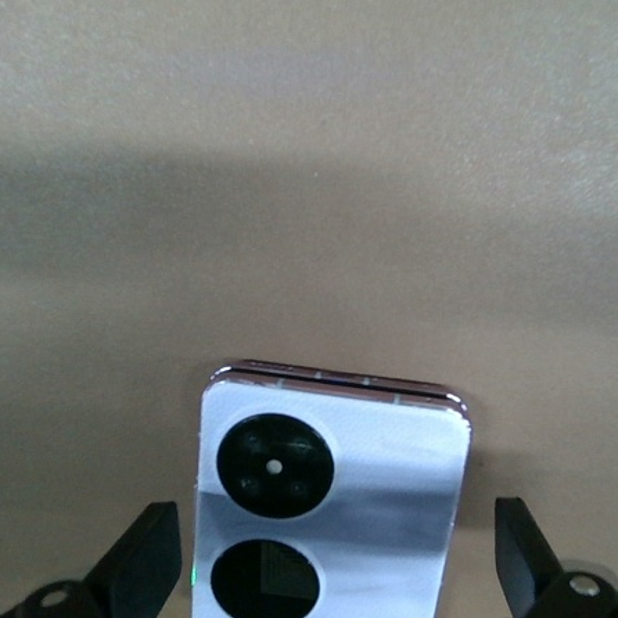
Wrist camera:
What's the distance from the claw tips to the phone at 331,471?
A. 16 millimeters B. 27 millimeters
B
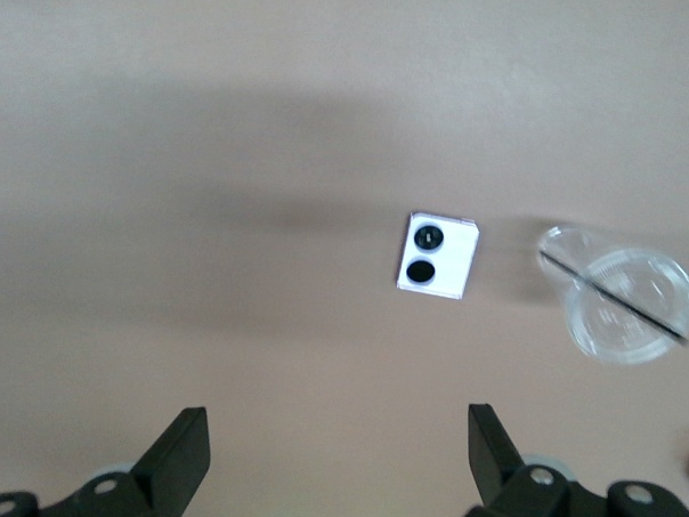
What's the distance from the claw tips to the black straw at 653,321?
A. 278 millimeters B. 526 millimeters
A
